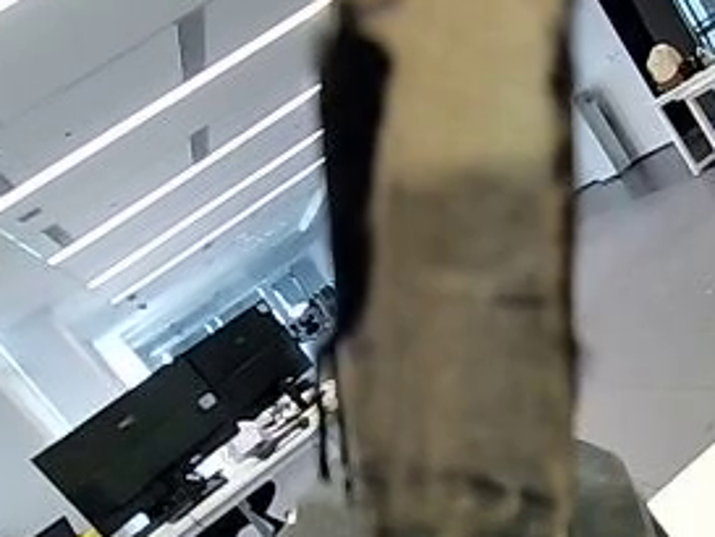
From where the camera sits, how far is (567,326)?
0.165ft

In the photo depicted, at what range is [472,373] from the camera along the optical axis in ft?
0.168

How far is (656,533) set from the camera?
6.8 cm

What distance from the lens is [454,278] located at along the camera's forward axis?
0.051m

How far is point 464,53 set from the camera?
0.163ft

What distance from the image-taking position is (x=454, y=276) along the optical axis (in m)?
0.051

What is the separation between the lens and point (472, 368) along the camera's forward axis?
2.02 inches
